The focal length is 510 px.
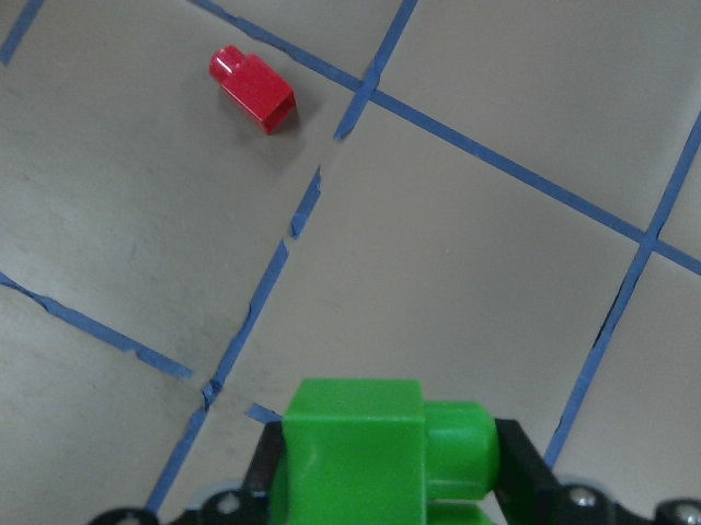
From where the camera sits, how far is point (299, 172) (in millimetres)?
365

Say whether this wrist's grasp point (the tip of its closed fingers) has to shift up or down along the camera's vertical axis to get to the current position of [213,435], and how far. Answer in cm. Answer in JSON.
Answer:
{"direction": "down", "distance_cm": 6.3}

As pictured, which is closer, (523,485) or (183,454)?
(523,485)

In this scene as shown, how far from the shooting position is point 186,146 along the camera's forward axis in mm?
362

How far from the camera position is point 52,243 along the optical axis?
354 mm

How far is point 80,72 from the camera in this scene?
0.360 metres

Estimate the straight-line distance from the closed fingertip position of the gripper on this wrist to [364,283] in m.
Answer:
0.208

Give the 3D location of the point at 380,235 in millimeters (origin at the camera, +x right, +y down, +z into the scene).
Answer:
(20, -19, 366)

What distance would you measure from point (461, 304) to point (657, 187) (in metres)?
0.172

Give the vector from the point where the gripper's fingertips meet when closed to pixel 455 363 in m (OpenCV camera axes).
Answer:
(0.061, 0.015, 0.205)

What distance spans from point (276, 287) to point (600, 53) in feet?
0.975

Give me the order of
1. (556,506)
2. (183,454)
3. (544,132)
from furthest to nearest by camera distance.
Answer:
(544,132)
(183,454)
(556,506)

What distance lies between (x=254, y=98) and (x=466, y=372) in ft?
0.782

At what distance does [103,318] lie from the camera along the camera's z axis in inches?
13.93

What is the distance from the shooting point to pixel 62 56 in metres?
0.360

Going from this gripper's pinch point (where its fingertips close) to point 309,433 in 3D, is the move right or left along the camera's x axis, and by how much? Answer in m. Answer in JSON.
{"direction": "left", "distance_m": 0.023}

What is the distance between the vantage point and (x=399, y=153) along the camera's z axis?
369 millimetres

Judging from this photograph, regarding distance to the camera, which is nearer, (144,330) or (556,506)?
(556,506)

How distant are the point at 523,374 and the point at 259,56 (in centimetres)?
29.8

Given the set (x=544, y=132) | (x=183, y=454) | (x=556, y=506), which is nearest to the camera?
(x=556, y=506)

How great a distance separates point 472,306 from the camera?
36.7 centimetres

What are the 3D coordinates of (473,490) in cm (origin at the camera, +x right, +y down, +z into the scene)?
(3.2, 6.1, 13.6)

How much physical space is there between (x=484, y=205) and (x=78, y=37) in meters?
0.315

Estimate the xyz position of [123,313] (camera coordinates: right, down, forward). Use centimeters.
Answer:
(-16.0, 3.5, 35.5)

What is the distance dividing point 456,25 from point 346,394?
1.058 ft

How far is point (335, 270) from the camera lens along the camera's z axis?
36.3 centimetres
